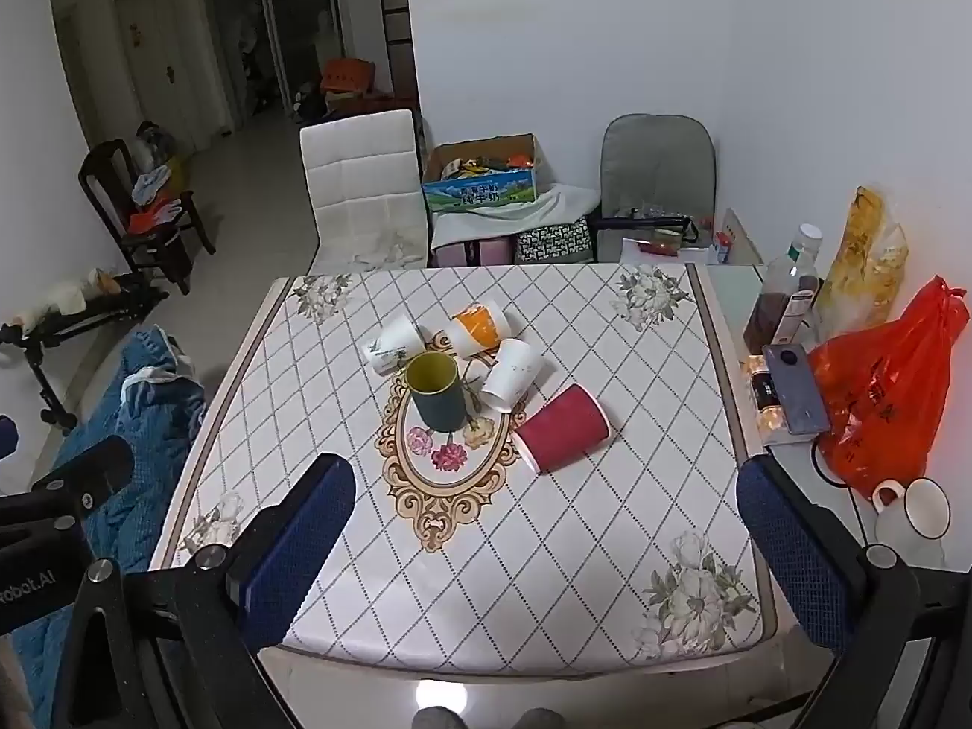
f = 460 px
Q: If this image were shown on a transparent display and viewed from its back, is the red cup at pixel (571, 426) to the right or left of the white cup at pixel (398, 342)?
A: left
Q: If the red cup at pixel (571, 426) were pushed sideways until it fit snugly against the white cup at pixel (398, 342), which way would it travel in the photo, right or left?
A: left
